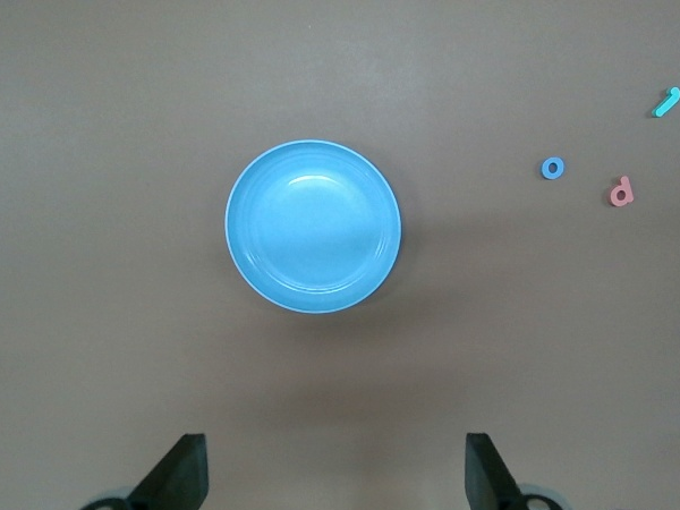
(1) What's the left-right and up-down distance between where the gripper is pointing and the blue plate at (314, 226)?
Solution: 49 mm left and 90 mm up
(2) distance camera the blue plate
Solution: 513 mm
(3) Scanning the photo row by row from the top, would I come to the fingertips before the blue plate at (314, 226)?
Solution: no
